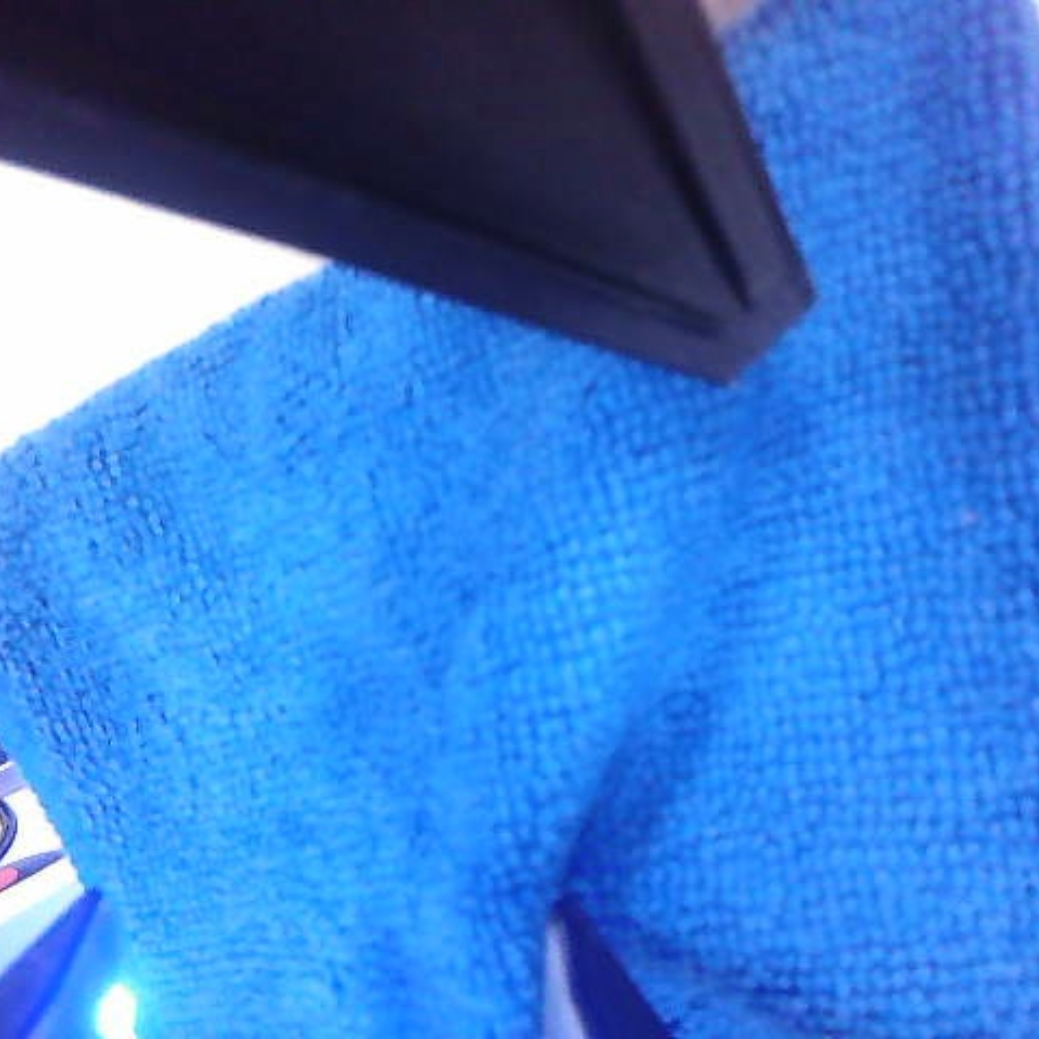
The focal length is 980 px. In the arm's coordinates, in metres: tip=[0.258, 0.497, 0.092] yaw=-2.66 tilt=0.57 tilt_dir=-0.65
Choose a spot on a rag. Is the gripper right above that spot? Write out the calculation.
Rag: pixel (579, 652)
Where the gripper would land: (365, 856)
Gap right in the picture: about 0.023 m
Gap up in the picture: about 0.024 m
Picture right, in the arm's axes = (cos(yaw), sin(yaw)) = (cos(-2.66), sin(-2.66)) = (-0.886, -0.463)
Picture up, in the arm's axes = (-sin(yaw), cos(yaw)) = (0.463, -0.886)
Move = gap right * picture right + gap up * picture up = 0.023 * (-0.886, -0.463) + 0.024 * (0.463, -0.886) = (-0.009, -0.032) m
Target = tip + move = (0.258, 0.497) + (-0.009, -0.032) = (0.249, 0.465) m
Distance to move = sqrt((-0.009)^2 + (-0.032)^2) = 0.033 m
Lined up (within 0.02 m)? 0.033 >= 0.02, so no
